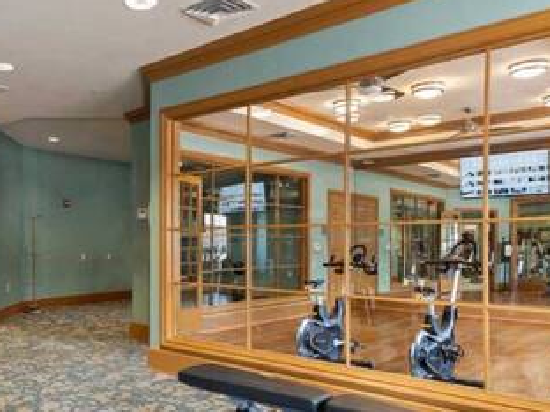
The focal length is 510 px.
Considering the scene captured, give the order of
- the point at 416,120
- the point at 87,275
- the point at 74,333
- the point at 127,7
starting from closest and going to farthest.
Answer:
the point at 127,7 < the point at 74,333 < the point at 416,120 < the point at 87,275

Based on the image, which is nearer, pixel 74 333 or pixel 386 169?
pixel 74 333

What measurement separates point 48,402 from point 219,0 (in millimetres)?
3135

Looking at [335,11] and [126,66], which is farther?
[126,66]

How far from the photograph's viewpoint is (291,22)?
3.97 m

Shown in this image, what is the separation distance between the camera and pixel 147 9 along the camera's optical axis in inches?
142

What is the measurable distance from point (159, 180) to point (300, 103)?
256cm

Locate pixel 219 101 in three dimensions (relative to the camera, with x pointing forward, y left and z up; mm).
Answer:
(4448, 497, 886)

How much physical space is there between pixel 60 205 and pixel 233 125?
400 cm

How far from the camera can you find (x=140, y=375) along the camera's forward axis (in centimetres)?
437

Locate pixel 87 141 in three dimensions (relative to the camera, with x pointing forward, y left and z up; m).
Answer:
(8.05, 3.07, 1.06)

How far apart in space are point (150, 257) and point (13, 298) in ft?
13.0

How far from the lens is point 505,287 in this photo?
22.8ft

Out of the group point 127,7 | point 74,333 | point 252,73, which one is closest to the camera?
point 127,7

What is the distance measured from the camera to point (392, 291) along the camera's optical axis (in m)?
10.3

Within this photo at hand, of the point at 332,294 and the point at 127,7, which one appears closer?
the point at 127,7

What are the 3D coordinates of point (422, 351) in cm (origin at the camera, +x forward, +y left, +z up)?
(444, -114, -119)

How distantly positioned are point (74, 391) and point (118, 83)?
3.08 metres

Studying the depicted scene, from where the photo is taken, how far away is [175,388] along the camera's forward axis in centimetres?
409

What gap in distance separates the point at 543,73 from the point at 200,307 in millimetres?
4228

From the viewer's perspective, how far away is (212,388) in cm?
290

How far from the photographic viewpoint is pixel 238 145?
23.3 ft

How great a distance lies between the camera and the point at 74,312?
26.0ft
